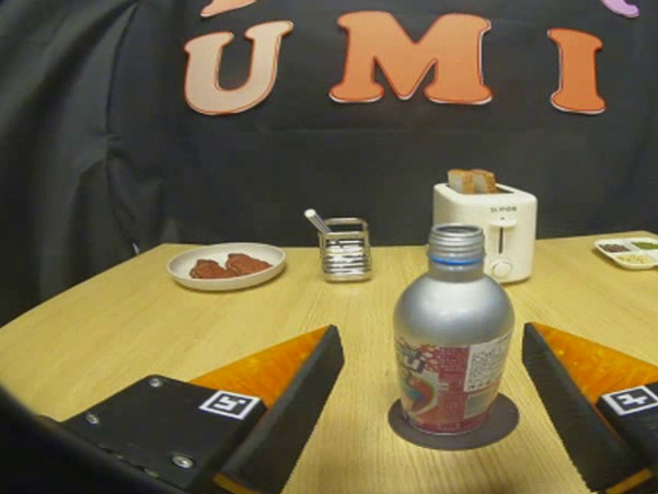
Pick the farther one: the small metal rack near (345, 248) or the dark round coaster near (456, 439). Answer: the small metal rack
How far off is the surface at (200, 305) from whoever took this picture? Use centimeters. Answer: around 43.3 centimeters
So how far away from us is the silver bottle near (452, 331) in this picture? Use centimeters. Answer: around 15.3 centimeters
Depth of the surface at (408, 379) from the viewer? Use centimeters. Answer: around 17.9 centimeters
